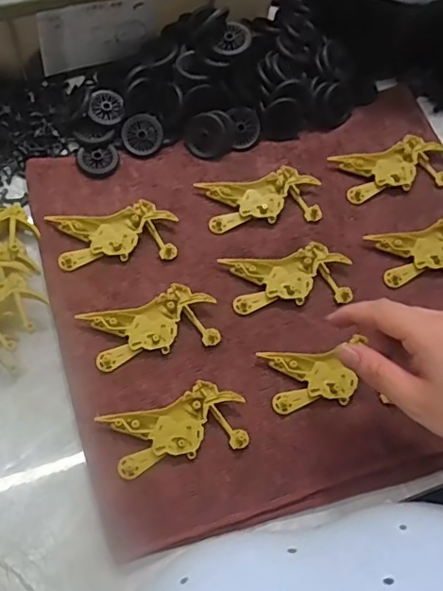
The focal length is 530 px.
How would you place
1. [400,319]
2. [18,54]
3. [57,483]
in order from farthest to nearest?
[18,54] → [57,483] → [400,319]

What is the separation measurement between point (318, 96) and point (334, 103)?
17 mm

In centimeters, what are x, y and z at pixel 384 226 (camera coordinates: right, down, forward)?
(14.5, -6.1, 49.1)

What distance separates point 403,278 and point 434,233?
0.054 metres

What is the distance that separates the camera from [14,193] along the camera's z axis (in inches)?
18.55

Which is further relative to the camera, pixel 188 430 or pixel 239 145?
pixel 239 145

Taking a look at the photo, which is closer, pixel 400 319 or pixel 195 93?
pixel 400 319

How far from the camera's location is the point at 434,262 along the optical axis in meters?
0.469

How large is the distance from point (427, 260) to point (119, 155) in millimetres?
286

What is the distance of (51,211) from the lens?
1.507 feet

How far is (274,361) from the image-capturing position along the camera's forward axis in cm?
41.9

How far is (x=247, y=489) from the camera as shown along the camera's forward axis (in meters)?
0.385

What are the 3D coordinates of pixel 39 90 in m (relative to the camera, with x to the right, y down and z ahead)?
(-0.177, -0.198, 0.518)

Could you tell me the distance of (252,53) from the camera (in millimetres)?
504

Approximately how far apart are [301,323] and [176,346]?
0.350ft

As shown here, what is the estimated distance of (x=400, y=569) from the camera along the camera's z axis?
269 millimetres

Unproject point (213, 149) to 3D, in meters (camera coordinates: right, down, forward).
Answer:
(-0.008, -0.132, 0.494)

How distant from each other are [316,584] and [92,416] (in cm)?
19.5

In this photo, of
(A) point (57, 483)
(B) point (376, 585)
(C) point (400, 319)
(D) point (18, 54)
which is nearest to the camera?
(B) point (376, 585)

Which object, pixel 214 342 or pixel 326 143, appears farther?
pixel 326 143

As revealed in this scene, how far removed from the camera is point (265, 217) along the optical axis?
472 millimetres

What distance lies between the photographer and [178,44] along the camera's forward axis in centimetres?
50.2

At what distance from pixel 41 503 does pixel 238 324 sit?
202 millimetres
